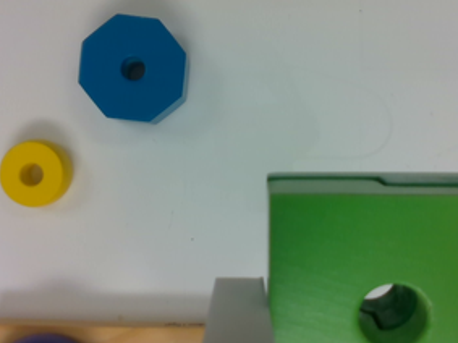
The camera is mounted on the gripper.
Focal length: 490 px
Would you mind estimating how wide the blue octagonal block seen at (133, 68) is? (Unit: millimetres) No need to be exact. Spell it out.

sixty-nine millimetres

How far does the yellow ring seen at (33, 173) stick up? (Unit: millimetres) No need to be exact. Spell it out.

eighteen millimetres

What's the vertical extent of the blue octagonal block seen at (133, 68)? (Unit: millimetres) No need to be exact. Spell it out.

twenty-eight millimetres

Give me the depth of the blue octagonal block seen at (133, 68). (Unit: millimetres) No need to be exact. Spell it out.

three hundred fifty-nine millimetres

